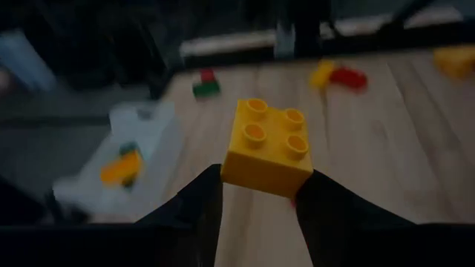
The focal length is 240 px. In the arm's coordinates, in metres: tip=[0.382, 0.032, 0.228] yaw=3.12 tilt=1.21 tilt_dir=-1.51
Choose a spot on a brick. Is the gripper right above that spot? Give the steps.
Brick: at (269, 146)
Going straight down, the gripper lands at: (261, 177)
Error right in the image: about 0.006 m
Error up in the image: about -0.007 m, ignoring height (the point only appears above the landing spot because of the viewpoint)
Image right, in the arm's axes = (cos(yaw), sin(yaw)) = (cos(3.12), sin(3.12)) = (-1.000, 0.022)
Image up, in the arm's axes = (-sin(yaw), cos(yaw)) = (-0.022, -1.000)
Move = error right * image right + error up * image up = 0.006 * (-1.000, 0.022) + (-0.007) * (-0.022, -1.000) = (-0.006, 0.007) m
Goal = tip + move = (0.382, 0.032) + (-0.006, 0.007) = (0.376, 0.039) m
Distance to move = sqrt((-0.006)^2 + 0.007^2) = 0.009 m
Lined up (within 0.02 m)? 0.009 < 0.02, so yes
